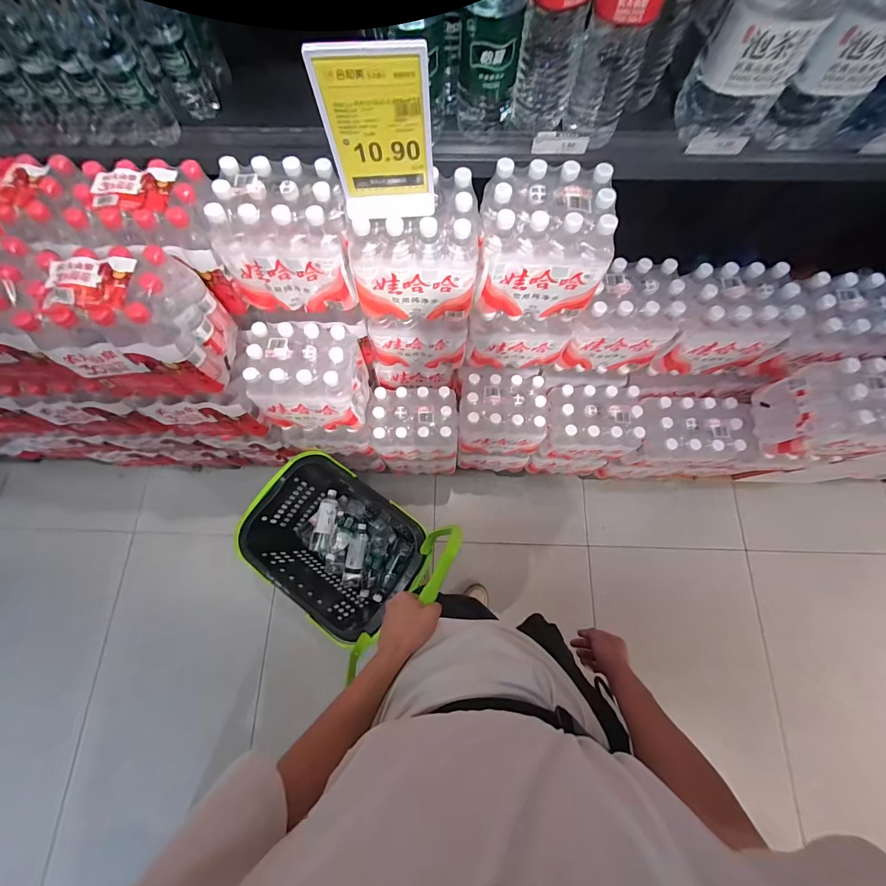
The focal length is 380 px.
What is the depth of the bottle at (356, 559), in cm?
137.1
